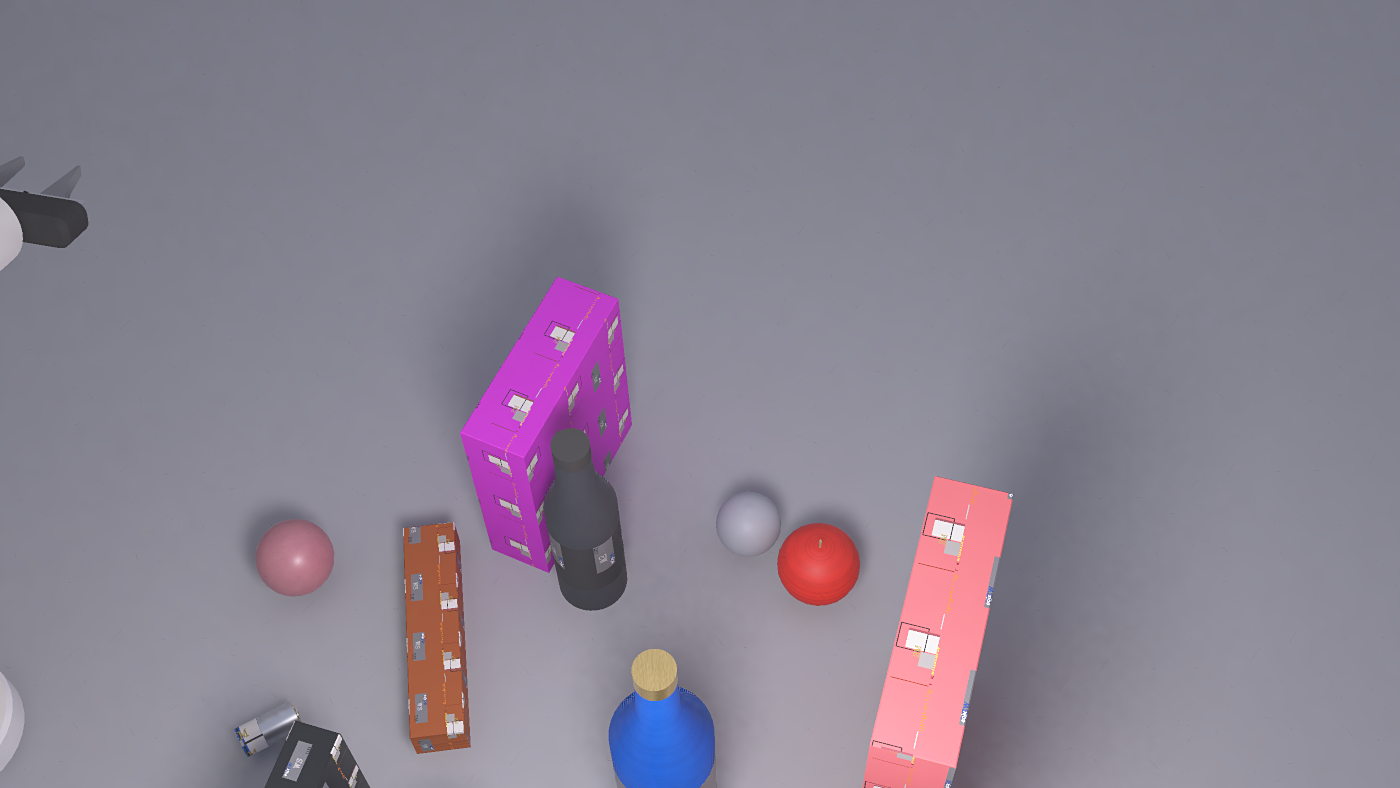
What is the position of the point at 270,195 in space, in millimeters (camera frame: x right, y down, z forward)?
(-437, -202, 1724)

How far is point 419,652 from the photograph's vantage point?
1409 mm

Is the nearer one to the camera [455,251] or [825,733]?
[825,733]

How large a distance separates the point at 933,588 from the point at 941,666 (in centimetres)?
5.6

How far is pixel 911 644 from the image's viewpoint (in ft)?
3.645

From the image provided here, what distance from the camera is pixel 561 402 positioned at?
4.445ft

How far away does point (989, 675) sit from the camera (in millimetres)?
1427

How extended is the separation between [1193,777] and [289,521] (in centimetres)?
78.4

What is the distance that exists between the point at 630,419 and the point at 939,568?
0.481 meters

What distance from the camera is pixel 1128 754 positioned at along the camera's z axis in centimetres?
138.8

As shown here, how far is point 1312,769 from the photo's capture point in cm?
137.7

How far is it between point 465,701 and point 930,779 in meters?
0.461

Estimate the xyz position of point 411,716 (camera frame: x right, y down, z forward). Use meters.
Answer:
(-0.235, 0.263, 1.379)

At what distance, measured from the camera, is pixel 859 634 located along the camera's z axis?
1450 millimetres

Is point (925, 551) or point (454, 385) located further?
point (454, 385)

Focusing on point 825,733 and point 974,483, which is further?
point 974,483

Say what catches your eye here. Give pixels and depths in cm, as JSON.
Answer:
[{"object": "bottle", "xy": [661, 730], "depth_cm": 116.0}, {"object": "box", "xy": [541, 402], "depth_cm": 134.4}]

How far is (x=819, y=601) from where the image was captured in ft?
4.696
